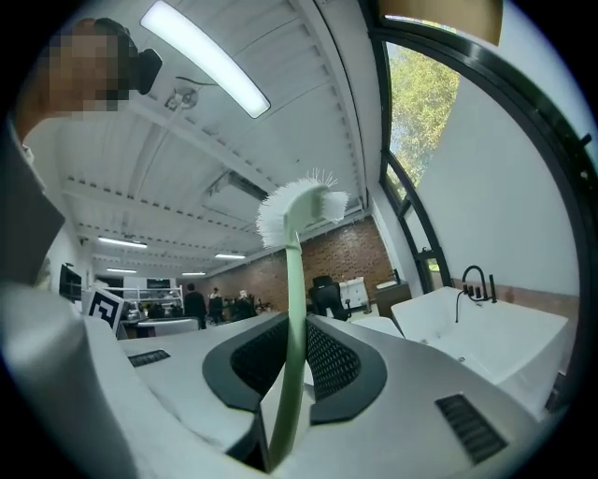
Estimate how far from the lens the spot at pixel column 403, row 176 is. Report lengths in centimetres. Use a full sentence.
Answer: The camera sees the spot at pixel column 403, row 176 at a depth of 182.8 centimetres.
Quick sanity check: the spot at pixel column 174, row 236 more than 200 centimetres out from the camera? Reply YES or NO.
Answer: YES
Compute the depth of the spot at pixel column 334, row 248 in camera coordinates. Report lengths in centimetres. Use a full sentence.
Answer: The range from the camera to the spot at pixel column 334, row 248 is 501.3 centimetres.
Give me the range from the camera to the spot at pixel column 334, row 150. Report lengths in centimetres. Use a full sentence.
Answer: From where the picture was taken, the spot at pixel column 334, row 150 is about 240.1 centimetres away.
